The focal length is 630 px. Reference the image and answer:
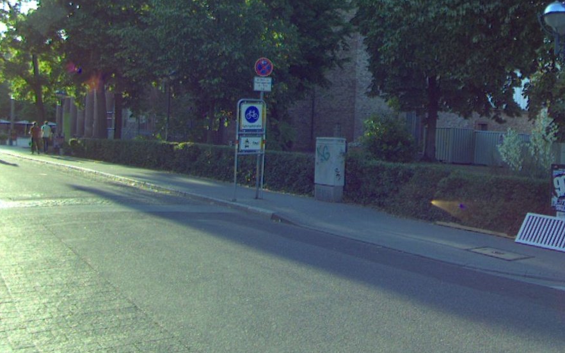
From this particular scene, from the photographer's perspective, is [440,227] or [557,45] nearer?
[440,227]

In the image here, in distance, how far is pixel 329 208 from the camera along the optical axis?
1286cm

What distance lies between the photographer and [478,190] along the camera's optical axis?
11.9m

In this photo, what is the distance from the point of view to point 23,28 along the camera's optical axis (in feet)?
107

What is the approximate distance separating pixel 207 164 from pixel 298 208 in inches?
333

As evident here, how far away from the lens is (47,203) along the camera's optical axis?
11.7 meters

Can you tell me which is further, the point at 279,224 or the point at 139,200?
the point at 139,200

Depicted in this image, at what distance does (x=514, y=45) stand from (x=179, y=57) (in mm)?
11483

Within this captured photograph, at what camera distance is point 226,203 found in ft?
45.1

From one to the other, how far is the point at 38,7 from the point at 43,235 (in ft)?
78.2

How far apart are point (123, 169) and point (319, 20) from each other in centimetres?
2669

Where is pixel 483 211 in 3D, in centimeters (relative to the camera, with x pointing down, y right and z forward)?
(60, 360, 1150)

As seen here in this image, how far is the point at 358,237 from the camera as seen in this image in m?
10.0

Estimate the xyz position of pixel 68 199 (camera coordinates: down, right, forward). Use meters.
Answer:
(0.42, -4.17, 12.22)

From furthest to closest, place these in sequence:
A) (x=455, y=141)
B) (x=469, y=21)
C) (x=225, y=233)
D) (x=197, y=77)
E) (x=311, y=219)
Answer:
(x=455, y=141) > (x=197, y=77) > (x=469, y=21) > (x=311, y=219) > (x=225, y=233)

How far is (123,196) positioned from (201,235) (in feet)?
15.6

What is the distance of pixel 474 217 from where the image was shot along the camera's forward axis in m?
11.7

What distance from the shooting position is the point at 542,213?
33.9 feet

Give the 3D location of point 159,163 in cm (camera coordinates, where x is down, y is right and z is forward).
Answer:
(-48, -459, 2329)

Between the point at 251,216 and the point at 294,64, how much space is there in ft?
105

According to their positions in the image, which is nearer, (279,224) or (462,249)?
(462,249)

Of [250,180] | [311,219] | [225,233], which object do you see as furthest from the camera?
[250,180]

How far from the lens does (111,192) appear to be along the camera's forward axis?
1378 centimetres
